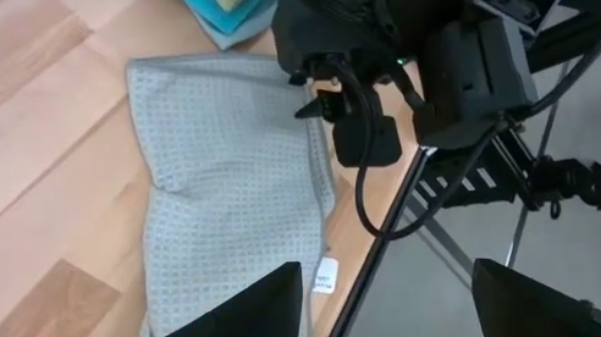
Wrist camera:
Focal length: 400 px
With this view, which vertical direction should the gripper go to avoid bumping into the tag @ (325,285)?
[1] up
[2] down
1
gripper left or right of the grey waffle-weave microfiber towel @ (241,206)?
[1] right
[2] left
1
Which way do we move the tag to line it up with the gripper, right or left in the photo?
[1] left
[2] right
2
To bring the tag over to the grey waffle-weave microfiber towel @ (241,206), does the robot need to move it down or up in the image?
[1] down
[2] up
2
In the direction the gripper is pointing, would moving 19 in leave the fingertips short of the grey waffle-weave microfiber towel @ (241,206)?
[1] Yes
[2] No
2
